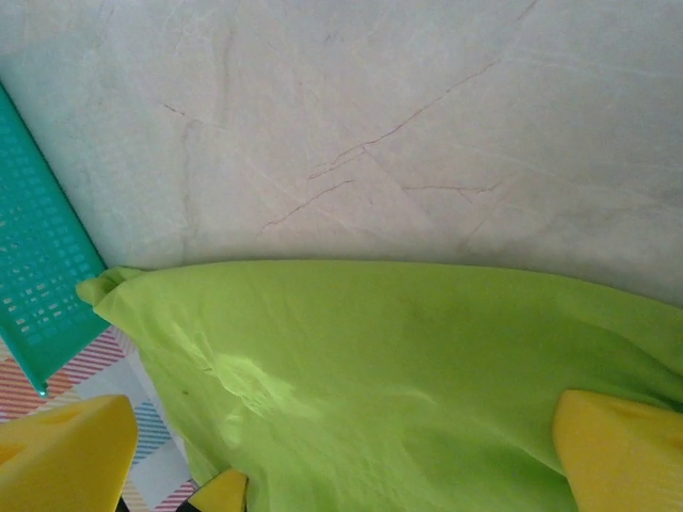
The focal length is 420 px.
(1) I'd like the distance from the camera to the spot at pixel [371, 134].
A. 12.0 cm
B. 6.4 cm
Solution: A
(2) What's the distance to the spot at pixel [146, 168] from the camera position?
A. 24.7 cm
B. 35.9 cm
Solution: A
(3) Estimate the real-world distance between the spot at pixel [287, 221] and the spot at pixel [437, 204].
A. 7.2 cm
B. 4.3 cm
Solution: A
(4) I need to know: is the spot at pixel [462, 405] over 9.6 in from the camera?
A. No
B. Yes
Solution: A
